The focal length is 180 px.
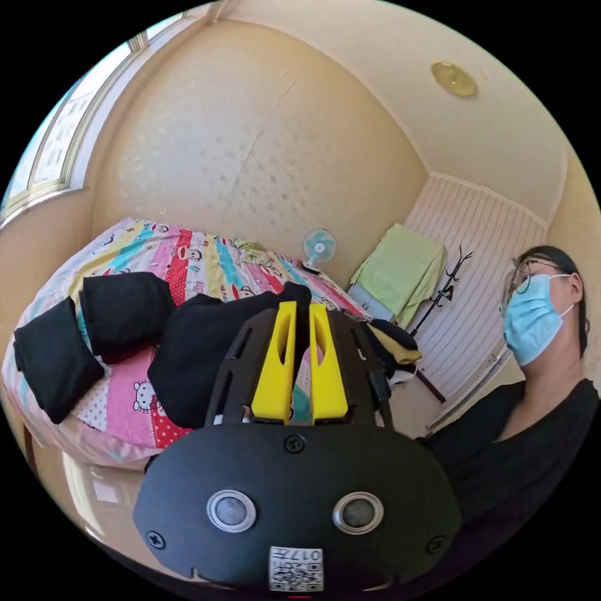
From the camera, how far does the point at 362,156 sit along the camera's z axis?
2.023m

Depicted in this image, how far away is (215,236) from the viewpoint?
1884 mm

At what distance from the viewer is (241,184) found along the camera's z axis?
172.7cm

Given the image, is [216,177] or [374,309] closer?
[216,177]

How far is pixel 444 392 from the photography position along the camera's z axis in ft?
8.002

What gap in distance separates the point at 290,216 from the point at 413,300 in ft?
7.755

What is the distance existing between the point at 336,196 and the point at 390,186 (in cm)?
123.9

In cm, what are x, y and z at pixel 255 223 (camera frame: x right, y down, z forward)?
(-60.6, -104.3, 207.6)

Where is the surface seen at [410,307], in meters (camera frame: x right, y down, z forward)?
(1.816, 0.025, 2.675)

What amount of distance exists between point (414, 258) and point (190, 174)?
3485 millimetres

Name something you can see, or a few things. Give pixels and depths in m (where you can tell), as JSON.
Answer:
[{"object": "coat stand", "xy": [442, 293], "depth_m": 2.461}, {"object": "green cloth", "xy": [400, 269], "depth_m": 2.799}, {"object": "black long sleeve", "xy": [200, 350]}, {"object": "patterned bed", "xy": [131, 400]}, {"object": "fan", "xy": [319, 245], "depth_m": 2.286}]

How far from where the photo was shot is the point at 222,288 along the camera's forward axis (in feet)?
3.555

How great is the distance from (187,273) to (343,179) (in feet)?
7.899

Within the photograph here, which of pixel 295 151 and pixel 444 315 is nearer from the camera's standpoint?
pixel 295 151

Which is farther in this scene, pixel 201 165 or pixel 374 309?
pixel 374 309

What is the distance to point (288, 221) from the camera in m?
2.255

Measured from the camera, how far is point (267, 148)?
61.24 inches

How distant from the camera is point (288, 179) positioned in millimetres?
1901
